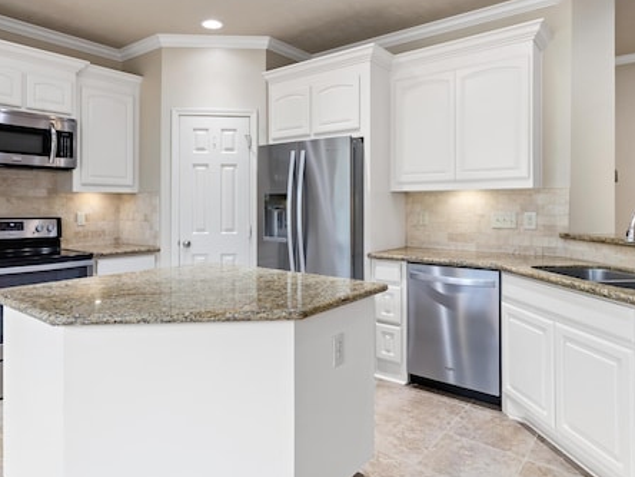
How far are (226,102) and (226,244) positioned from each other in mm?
1191

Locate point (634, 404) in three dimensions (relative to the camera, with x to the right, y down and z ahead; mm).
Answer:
(1248, 653, 2022)

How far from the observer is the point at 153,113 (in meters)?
3.95

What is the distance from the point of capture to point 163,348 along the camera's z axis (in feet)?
5.24

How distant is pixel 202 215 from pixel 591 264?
9.12ft

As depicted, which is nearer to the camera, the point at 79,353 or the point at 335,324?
the point at 79,353

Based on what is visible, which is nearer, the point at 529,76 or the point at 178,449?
the point at 178,449

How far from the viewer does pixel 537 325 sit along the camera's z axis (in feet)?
8.50

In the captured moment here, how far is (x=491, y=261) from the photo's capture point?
119 inches

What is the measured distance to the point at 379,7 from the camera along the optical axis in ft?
11.2

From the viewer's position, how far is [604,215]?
3.32 meters

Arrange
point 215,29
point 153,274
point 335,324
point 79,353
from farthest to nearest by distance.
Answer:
point 215,29, point 153,274, point 335,324, point 79,353

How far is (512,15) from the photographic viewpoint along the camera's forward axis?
3.42 metres

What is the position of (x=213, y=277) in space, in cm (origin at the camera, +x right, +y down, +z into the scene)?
(-49, 18, 225)

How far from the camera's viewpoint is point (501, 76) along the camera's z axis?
3150 millimetres

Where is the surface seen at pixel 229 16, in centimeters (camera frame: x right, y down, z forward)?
(-66, -165, 346)

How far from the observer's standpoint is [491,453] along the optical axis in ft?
8.24

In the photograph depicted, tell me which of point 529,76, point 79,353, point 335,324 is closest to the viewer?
point 79,353

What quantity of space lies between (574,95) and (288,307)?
2.68 metres

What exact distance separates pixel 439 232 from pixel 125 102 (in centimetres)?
281

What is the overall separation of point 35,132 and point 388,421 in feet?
10.0

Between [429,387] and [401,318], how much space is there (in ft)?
1.60

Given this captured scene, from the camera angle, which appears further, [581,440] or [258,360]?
[581,440]
